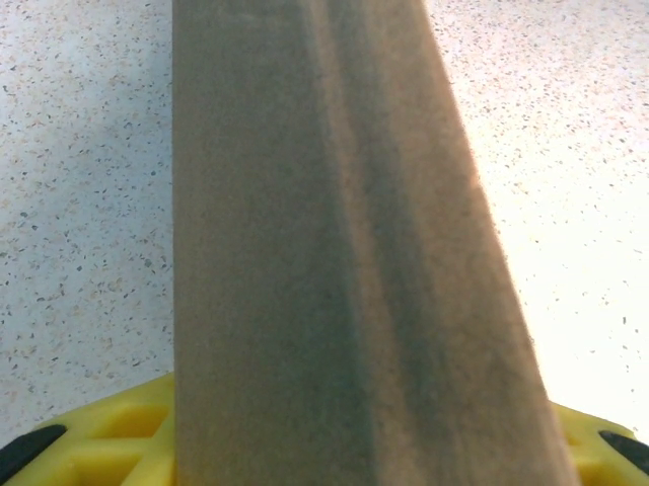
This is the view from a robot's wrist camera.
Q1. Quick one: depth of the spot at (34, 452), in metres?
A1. about 0.06m

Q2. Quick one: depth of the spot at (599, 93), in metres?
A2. about 0.32m

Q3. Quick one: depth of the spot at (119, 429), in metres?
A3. about 0.06m

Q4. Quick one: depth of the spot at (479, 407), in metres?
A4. about 0.05m

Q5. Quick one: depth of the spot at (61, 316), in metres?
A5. about 0.22m

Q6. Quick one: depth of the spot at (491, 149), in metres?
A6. about 0.29m

